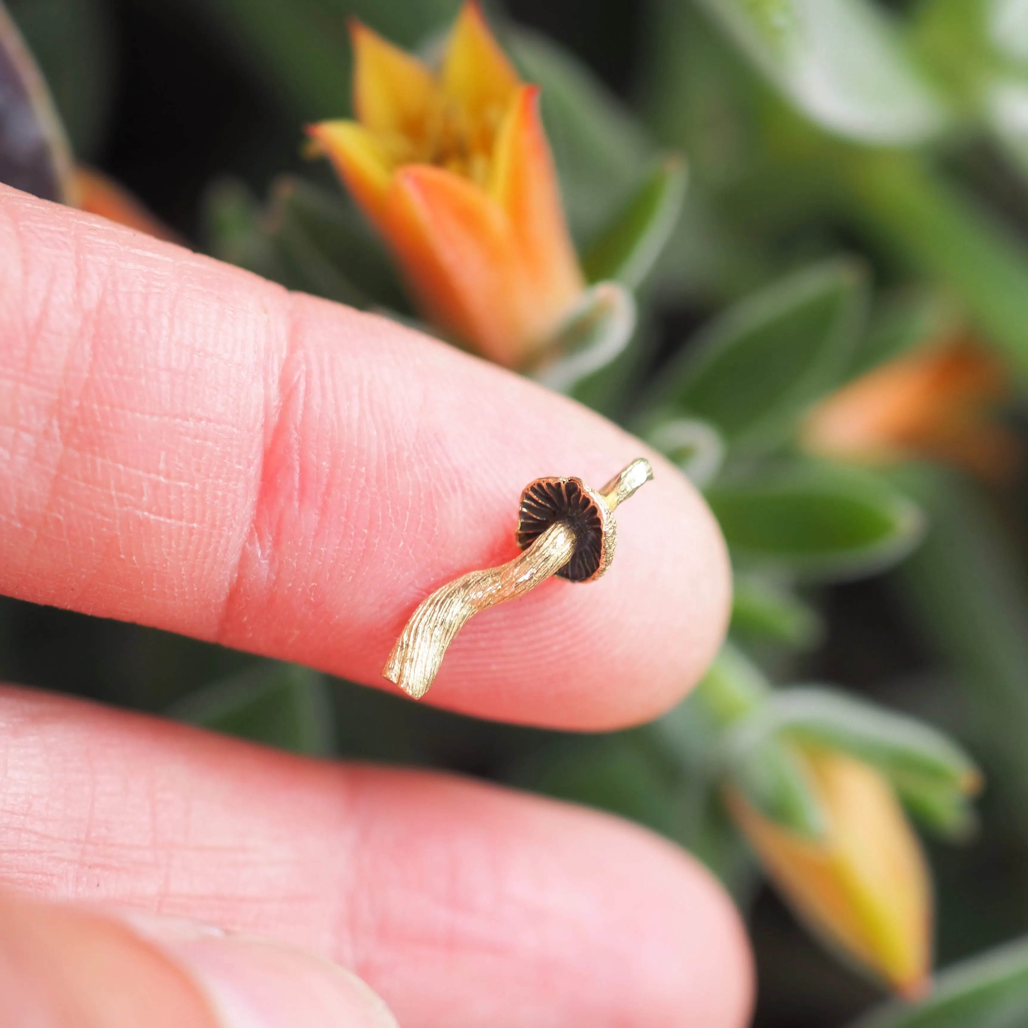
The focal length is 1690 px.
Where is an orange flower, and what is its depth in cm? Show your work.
Location: (852, 871)
Endpoints: (797, 751), (922, 990)
Span in the image = √((922 − 797)² + (990 − 751)²) = 270 px
Actual span ≈ 1.6 cm
Depth = focal length × actual span ÷ span in the image = 1690 × 1.6 ÷ 270 = 10.0 cm
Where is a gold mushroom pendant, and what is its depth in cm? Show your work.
Location: (547, 552)
Endpoints: (385, 675), (648, 462)
Span in the image = √((648 − 385)² + (675 − 462)²) = 338 px
Actual span ≈ 1.7 cm
Depth = focal length × actual span ÷ span in the image = 1690 × 1.7 ÷ 338 = 8.5 cm
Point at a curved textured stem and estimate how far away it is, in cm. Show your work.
Location: (469, 602)
Endpoints: (383, 674), (571, 529)
Span in the image = √((571 − 383)² + (674 − 529)²) = 237 px
Actual span ≈ 1.2 cm
Depth = focal length × actual span ÷ span in the image = 1690 × 1.2 ÷ 237 = 8.6 cm
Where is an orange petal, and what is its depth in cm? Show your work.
Location: (535, 205)
Endpoints: (514, 96), (559, 315)
Span in the image = √((559 − 514)² + (315 − 96)²) = 224 px
Actual span ≈ 1.2 cm
Depth = focal length × actual span ÷ span in the image = 1690 × 1.2 ÷ 224 = 9.1 cm
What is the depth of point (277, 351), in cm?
8.6
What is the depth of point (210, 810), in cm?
9.3
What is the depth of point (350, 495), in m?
0.086
